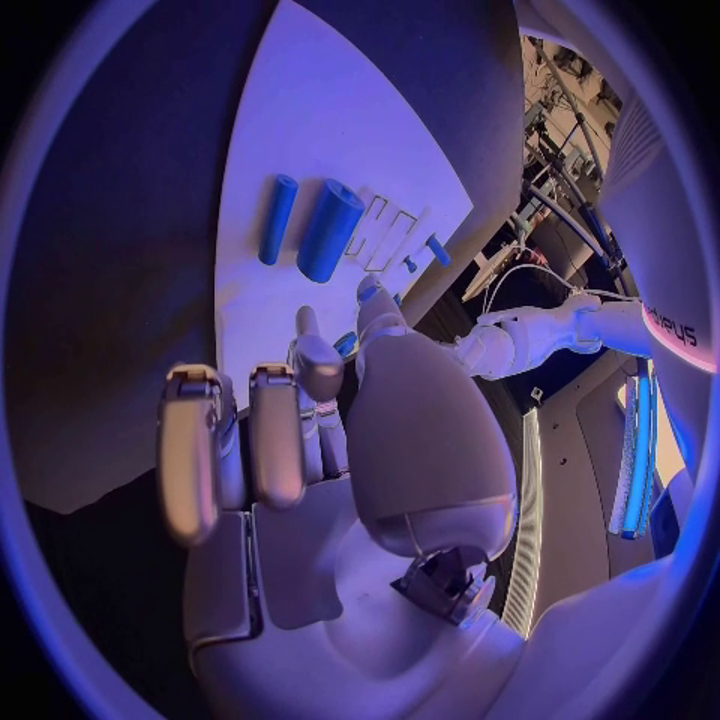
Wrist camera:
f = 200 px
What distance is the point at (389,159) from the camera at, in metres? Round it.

0.14 m

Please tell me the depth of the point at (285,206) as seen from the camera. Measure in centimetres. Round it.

11 cm

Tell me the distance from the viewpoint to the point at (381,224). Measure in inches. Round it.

7 in

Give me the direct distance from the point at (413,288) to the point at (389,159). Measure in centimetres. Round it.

34 cm

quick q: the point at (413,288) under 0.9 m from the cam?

yes

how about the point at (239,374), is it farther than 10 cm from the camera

yes

